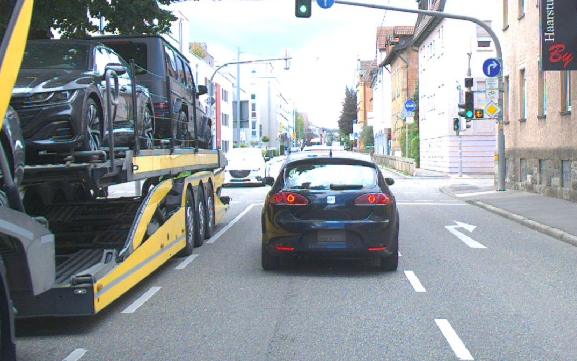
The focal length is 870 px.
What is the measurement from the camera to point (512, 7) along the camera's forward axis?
27333 mm

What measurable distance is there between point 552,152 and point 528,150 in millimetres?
2751

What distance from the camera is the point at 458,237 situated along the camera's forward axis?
14736mm

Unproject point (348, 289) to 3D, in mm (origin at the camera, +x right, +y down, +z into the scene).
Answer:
(657, 1125, 9469)

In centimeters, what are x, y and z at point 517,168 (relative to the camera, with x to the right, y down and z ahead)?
(721, -36, 2688)

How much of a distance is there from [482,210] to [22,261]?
16.4m

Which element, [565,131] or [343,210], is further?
[565,131]

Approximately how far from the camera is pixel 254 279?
1021 cm

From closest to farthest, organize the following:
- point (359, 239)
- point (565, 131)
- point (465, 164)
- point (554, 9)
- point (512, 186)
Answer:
point (359, 239) < point (554, 9) < point (565, 131) < point (512, 186) < point (465, 164)

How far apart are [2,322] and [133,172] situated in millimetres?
3870

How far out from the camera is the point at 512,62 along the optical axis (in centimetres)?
2748

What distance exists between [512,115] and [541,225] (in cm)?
1219

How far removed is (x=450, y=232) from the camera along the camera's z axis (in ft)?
51.6

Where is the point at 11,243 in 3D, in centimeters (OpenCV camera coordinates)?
(-179, 38, 579)

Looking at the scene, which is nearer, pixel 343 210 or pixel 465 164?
pixel 343 210

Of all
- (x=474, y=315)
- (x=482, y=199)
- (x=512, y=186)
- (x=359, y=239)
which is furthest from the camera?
(x=512, y=186)

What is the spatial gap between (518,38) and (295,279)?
18.7m

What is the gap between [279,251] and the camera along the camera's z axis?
1021cm

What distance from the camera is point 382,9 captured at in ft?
88.8

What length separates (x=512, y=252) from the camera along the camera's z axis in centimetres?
1272

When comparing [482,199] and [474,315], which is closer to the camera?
[474,315]

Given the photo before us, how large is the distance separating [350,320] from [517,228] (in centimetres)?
976

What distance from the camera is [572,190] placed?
2089 cm
